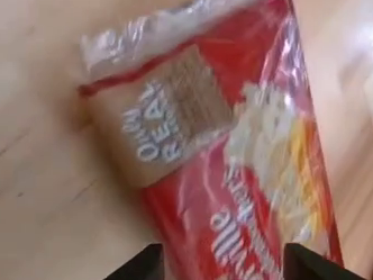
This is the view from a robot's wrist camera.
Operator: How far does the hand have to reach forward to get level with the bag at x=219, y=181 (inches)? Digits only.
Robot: 0.8
